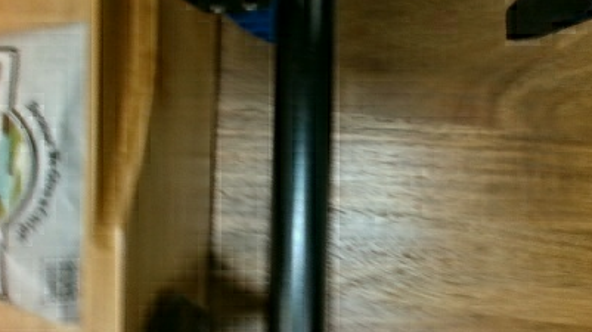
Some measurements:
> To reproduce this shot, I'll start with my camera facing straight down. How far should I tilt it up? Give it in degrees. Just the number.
5
